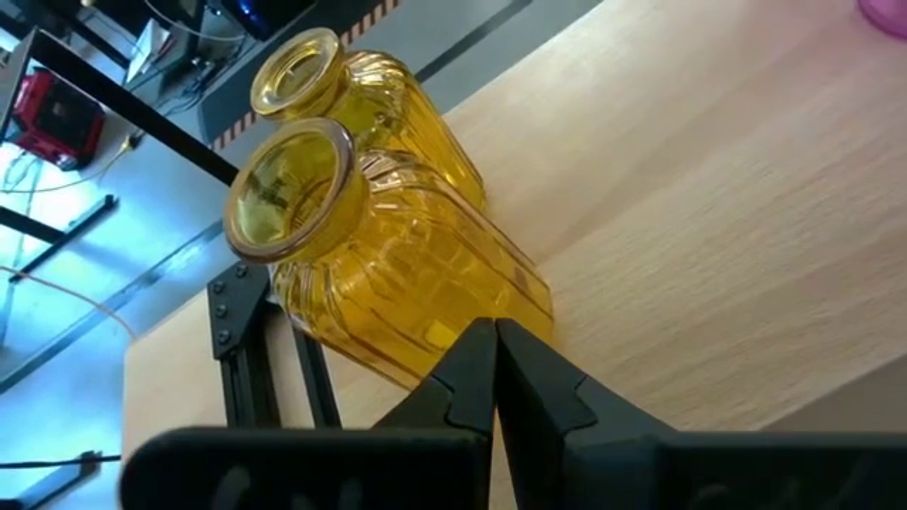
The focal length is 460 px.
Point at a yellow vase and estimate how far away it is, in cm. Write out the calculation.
Pixel: (394, 264)
Opposite edges: (317, 337), (453, 191)
Size in pixels = sqrt((453 - 317)**2 + (337 - 191)**2) = 200 px
Physical size ~ 5.3 cm
Depth = focal length * physical size / size in pixels = 460 * 5.3 / 200 = 12.2 cm
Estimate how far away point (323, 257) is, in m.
0.109
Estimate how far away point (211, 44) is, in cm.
251.0
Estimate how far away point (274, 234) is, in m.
0.111
